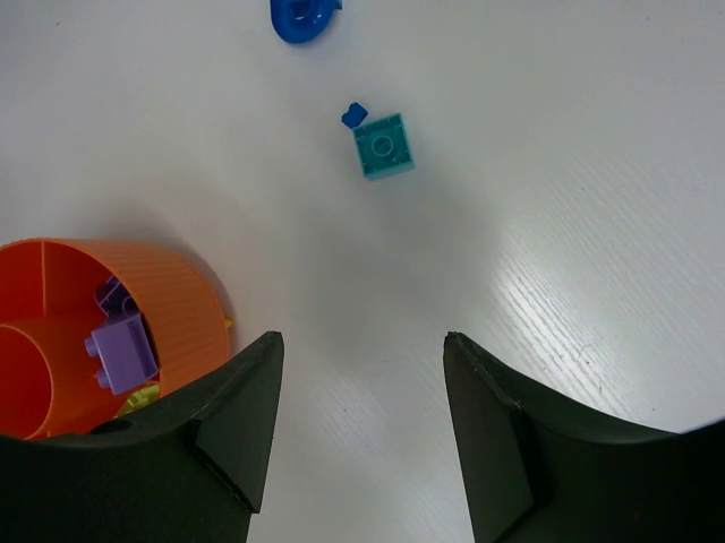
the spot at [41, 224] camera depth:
35.2 centimeters
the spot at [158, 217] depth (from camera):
33.0 centimeters
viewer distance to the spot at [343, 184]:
30.1 centimeters
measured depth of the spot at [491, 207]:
28.3 centimeters
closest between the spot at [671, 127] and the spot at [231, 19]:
the spot at [671, 127]
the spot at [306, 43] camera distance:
29.9 centimeters
